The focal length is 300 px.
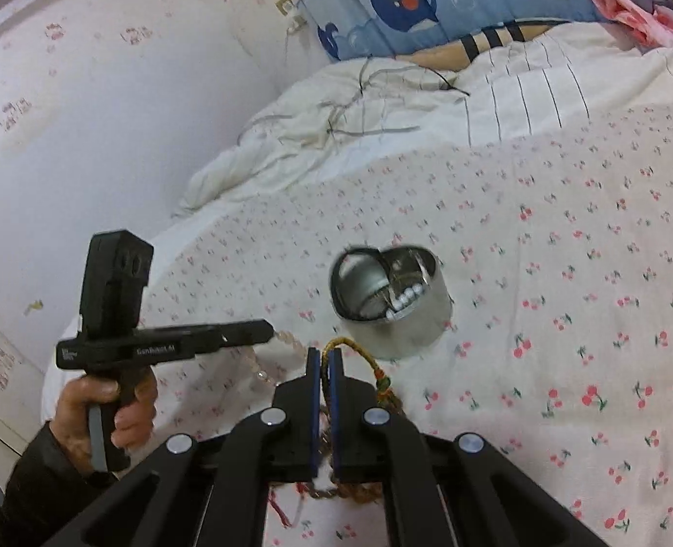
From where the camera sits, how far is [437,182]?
0.366 metres

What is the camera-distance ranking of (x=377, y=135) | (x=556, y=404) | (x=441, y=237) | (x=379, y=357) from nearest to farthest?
(x=556, y=404) < (x=379, y=357) < (x=441, y=237) < (x=377, y=135)

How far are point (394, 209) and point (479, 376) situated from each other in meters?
0.250

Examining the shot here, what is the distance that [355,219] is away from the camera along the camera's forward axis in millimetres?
419

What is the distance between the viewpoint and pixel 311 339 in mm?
299

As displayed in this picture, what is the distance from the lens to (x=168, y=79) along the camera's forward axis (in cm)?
74.0

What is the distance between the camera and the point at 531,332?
0.561 feet

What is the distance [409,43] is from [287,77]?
478 millimetres

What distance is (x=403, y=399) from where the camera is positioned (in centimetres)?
20.3

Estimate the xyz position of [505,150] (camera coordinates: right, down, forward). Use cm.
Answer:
(22.9, -16.7, 33.4)

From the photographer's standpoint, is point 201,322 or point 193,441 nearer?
point 193,441

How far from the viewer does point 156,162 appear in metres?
0.738

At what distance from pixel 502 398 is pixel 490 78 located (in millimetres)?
640

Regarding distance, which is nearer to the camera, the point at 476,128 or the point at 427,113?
the point at 476,128

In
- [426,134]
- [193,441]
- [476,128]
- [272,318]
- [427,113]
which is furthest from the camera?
[427,113]

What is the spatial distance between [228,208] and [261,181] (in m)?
0.116

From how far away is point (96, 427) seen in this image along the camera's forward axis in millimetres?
164

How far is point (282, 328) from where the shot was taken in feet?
1.068

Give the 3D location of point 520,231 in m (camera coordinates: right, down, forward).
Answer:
(0.172, -0.041, 0.241)

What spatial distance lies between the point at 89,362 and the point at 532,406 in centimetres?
29.1

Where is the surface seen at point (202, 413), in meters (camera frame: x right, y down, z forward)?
(-0.157, 0.165, 0.302)

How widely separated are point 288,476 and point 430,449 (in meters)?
0.038

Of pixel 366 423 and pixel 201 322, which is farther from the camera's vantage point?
pixel 201 322
